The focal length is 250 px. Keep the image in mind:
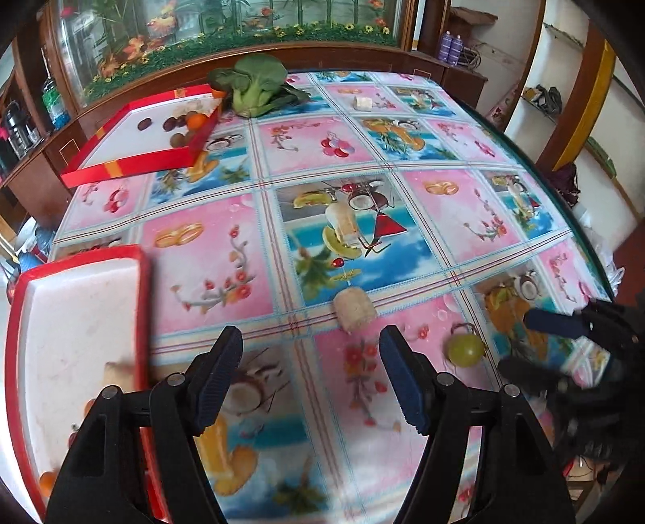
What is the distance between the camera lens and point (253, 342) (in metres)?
0.165

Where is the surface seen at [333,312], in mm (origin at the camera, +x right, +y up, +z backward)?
(16, -35, -177)

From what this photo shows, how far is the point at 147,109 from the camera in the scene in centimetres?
36.9

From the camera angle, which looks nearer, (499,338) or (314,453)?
(314,453)

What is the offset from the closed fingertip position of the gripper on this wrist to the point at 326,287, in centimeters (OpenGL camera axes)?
(1.3, 1.7, -5.7)

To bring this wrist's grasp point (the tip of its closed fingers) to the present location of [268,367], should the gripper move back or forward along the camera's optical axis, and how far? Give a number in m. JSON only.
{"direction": "forward", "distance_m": 0.025}

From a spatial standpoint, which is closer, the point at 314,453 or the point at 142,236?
the point at 314,453

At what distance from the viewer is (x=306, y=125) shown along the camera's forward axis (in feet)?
1.026

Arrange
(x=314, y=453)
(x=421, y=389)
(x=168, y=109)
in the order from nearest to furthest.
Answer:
(x=421, y=389)
(x=314, y=453)
(x=168, y=109)

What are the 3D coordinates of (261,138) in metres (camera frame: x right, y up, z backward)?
(-0.065, 0.166, -0.294)

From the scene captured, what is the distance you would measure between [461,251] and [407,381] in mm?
180

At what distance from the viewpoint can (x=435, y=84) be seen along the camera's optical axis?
0.449 m

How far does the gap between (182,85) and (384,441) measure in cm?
132.6

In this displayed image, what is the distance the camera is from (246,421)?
0.136 m

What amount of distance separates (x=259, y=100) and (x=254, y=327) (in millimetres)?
322

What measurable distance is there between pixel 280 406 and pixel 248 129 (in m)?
0.334

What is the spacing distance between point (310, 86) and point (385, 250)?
0.403 meters

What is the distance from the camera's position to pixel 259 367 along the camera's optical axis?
0.155 metres

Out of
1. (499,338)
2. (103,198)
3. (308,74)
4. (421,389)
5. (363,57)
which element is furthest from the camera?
(363,57)

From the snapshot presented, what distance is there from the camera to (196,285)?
0.610 ft

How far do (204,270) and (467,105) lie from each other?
652mm

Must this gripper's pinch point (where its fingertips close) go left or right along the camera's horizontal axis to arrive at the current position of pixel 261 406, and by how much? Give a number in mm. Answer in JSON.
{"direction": "left", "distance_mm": 32}

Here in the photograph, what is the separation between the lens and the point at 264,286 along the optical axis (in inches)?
7.37

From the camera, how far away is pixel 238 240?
0.209 m

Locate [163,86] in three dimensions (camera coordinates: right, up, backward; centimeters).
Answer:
(-67.2, 81.8, -76.9)

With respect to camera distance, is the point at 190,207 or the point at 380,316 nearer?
the point at 380,316

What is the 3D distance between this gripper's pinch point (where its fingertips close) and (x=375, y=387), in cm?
6.8
